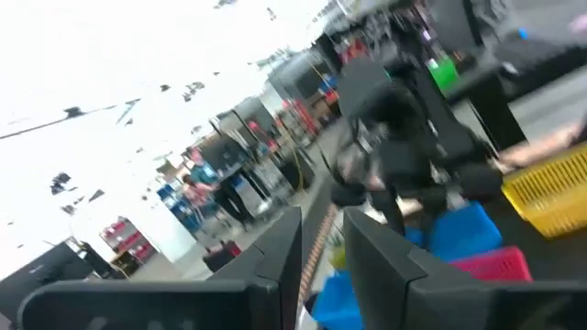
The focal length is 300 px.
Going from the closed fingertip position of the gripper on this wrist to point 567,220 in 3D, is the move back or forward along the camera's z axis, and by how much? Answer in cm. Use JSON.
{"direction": "forward", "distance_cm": 32.5}

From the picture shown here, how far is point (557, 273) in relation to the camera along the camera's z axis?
0.403 m

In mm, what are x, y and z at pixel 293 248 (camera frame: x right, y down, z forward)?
(-1, 20, 73)

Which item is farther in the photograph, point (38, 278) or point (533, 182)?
point (38, 278)

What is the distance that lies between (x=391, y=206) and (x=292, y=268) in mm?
298

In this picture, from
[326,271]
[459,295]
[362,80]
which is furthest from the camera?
[326,271]

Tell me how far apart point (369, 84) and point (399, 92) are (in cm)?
3.9

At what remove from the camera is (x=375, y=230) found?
83 mm

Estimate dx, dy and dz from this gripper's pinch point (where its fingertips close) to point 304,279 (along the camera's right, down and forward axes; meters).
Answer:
(0.056, 0.908, 2.356)

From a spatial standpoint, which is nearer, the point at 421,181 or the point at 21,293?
the point at 421,181

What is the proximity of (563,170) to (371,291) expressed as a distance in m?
0.617

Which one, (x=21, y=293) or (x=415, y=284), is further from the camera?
(x=21, y=293)

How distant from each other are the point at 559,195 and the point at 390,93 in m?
0.423

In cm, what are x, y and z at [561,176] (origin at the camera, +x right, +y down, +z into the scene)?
(45.9, 1.5, 50.8)

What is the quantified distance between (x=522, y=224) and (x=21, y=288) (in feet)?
10.847

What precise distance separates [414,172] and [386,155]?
0.040 meters

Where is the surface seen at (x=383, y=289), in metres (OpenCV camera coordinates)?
(0.020, 0.028, 0.068)

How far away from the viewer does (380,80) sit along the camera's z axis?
31.8 centimetres

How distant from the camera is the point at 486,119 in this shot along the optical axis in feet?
2.925

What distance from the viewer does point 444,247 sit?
0.573 m

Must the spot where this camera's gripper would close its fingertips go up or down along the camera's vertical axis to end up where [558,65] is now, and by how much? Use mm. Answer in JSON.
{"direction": "up", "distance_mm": 268}

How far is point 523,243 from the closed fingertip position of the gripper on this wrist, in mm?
522

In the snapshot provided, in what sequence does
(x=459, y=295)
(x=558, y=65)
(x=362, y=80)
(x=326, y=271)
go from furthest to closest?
(x=326, y=271) → (x=558, y=65) → (x=362, y=80) → (x=459, y=295)

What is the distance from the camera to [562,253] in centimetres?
42.2

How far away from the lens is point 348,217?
96 millimetres

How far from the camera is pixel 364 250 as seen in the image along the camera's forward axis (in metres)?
0.079

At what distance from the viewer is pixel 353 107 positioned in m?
0.327
